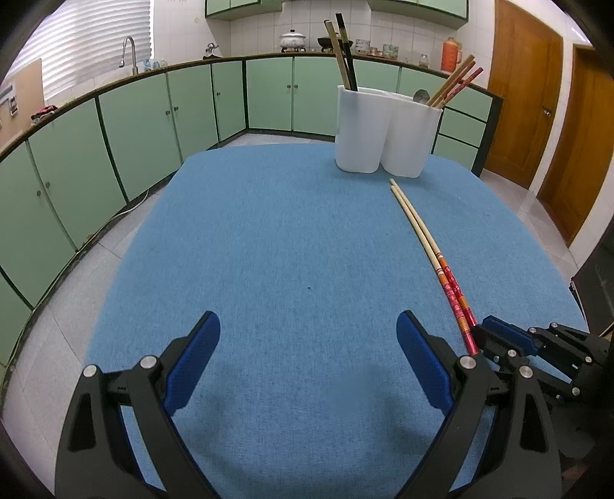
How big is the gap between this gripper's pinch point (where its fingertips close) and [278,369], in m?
0.044

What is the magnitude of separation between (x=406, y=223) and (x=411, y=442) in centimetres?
21.5

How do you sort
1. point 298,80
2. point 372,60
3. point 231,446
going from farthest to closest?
point 298,80 > point 372,60 > point 231,446

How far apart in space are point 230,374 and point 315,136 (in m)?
2.029

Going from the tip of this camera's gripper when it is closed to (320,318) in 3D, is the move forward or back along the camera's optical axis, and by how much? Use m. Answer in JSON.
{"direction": "forward", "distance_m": 0.034}

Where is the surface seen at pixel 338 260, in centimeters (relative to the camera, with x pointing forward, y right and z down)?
(20.5, 2.6, 0.7)

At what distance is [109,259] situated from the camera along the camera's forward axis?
835 millimetres

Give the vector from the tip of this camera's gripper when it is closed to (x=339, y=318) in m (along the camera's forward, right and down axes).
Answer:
(0.034, 0.022, 0.013)

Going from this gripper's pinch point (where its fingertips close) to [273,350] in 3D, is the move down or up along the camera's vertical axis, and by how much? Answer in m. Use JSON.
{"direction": "down", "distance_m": 0.030}

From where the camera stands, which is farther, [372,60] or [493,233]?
[372,60]

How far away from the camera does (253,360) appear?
13.9 cm

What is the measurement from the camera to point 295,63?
1.427 meters

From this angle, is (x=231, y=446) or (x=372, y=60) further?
(x=372, y=60)

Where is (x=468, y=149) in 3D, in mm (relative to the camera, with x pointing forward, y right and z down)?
(1406, 1249, -803)

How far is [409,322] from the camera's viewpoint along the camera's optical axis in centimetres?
9.9

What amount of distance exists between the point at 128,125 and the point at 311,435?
1.472m

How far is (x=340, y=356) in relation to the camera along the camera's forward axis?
143 millimetres

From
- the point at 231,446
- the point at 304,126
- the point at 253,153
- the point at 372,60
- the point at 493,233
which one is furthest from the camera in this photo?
the point at 304,126

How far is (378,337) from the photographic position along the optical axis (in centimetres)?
15.3

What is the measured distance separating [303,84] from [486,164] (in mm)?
1966

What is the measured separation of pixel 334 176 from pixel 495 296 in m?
0.254

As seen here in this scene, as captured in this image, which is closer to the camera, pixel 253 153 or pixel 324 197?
pixel 324 197

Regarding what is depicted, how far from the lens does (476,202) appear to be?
299mm

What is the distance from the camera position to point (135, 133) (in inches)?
36.52

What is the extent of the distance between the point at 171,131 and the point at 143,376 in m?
1.596

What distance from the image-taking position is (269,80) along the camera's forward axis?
5.219 ft

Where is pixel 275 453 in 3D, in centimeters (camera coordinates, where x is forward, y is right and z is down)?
(9.6, -1.9, 11.4)
